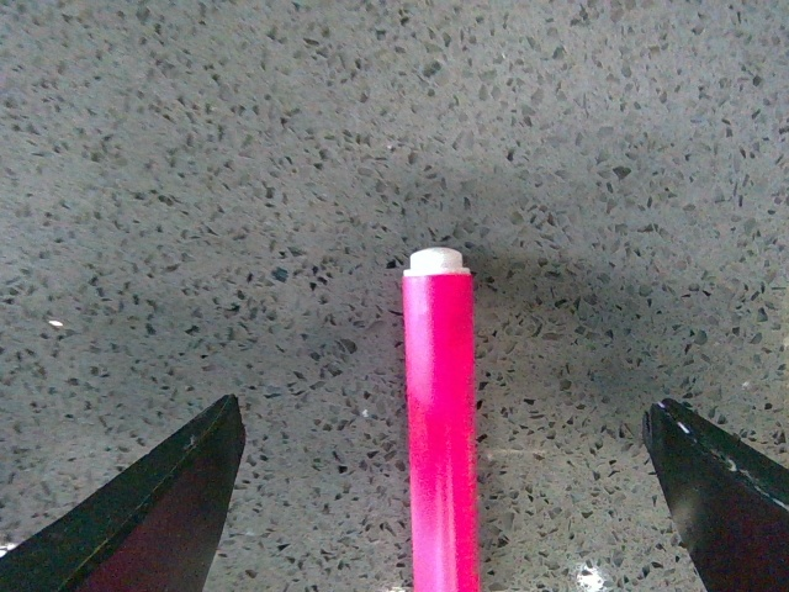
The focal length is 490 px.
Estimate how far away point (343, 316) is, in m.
0.117
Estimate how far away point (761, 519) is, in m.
0.071
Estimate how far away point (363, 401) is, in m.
0.118
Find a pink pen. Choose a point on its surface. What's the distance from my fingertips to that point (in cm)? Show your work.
Where the fingertips would meet: pixel (433, 412), depth: about 10.0 cm
Pink pen: pixel (437, 283), depth: about 10.4 cm
Forward = object depth - fingertip depth = 10.4 - 10.0 = 0.4 cm
Right of the fingertips: about 0.1 cm
Down from the fingertips: about -2.7 cm
Straight-line distance = sqrt(forward^2 + right^2 + down^2) = sqrt(0.4^2 + 0.1^2 + (-2.7)^2) = 2.7 cm
